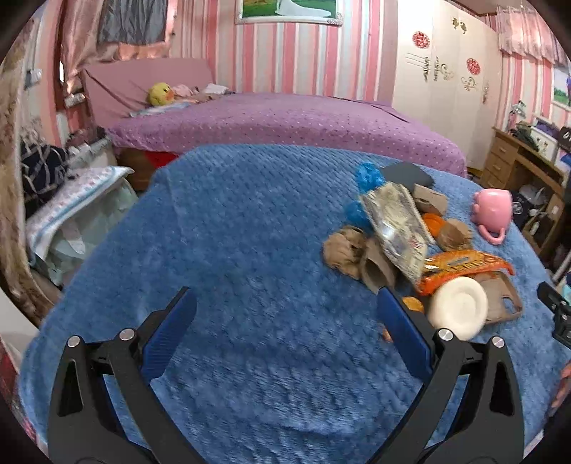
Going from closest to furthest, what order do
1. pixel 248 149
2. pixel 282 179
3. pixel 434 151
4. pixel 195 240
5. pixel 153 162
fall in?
pixel 195 240
pixel 282 179
pixel 248 149
pixel 434 151
pixel 153 162

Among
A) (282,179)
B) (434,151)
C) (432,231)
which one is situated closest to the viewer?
(432,231)

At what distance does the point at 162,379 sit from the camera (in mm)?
106

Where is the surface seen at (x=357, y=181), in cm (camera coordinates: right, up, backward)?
(8.8, 5.5, -25.6)

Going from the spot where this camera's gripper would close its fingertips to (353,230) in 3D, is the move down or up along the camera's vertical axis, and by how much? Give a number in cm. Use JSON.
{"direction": "up", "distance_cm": 3.2}

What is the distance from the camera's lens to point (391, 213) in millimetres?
212

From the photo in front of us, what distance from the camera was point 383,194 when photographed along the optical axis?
0.700 feet

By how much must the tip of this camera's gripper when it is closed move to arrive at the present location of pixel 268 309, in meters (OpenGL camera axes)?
(-0.014, -0.031, -0.038)

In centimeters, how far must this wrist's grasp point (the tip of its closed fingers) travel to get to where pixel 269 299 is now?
5.4

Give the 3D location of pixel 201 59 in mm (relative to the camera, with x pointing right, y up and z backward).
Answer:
(-1079, 2153, -2071)

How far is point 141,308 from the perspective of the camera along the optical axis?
148mm

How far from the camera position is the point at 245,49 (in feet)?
6.952

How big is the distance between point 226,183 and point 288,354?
253 mm

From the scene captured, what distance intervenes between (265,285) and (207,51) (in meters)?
3.262

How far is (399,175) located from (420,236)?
16.1cm

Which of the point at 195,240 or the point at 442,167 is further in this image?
the point at 442,167

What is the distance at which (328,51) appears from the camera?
2.050 metres

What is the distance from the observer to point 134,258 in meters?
0.193

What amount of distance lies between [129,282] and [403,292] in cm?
26.2

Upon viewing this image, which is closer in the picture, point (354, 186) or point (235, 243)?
point (235, 243)

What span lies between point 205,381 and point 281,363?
5.3 centimetres

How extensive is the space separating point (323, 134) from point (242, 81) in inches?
89.05

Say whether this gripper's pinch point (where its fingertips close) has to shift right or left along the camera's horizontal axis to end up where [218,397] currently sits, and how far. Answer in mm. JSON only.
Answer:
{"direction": "left", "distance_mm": 42}

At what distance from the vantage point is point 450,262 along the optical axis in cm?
18.4

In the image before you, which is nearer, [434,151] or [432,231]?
[432,231]

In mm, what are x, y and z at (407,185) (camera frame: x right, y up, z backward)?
(203, 69, -323)

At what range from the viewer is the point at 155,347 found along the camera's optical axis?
6.2 cm
